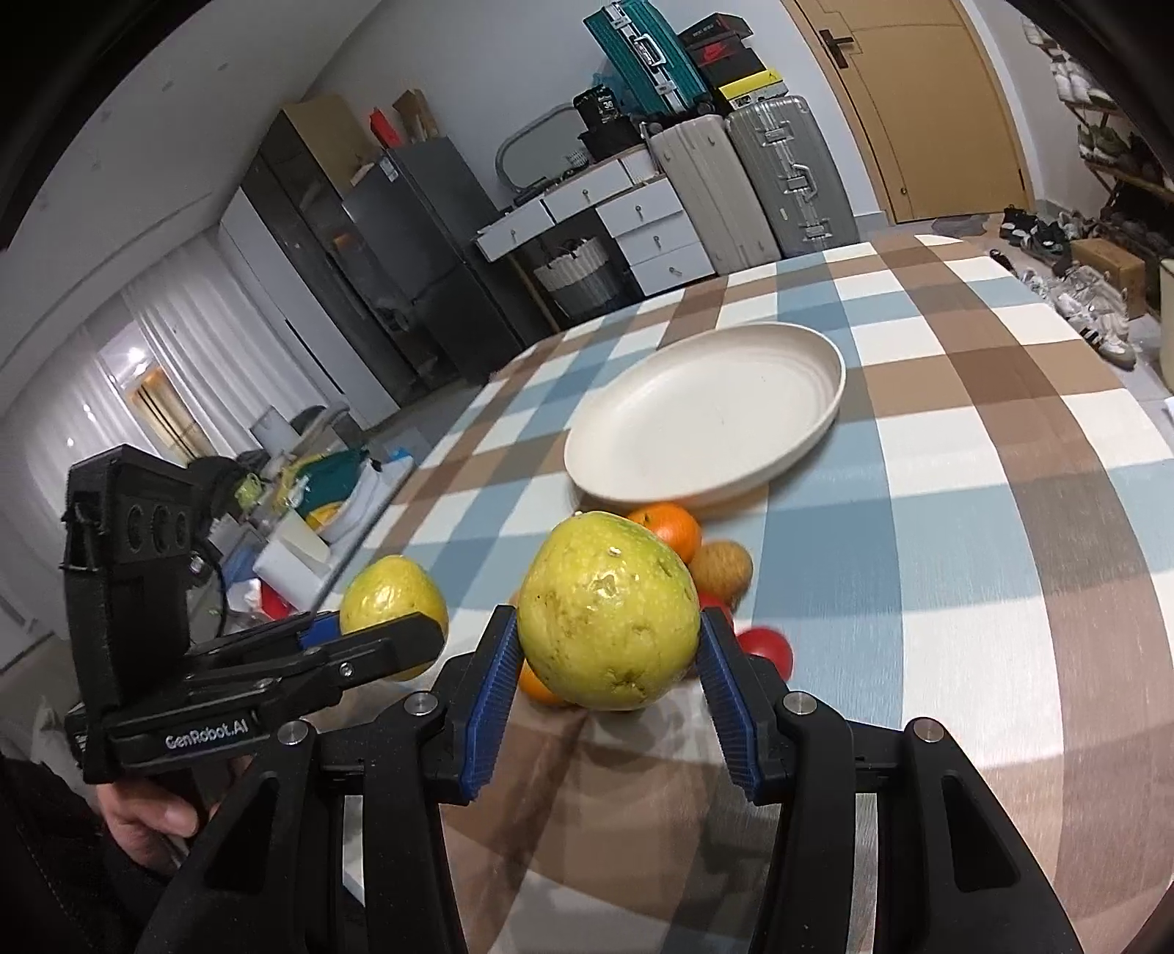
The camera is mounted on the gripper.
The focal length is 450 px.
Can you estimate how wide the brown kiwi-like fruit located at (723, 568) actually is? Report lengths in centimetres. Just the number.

2.6

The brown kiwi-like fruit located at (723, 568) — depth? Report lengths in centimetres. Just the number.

17.9

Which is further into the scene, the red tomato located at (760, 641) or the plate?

plate

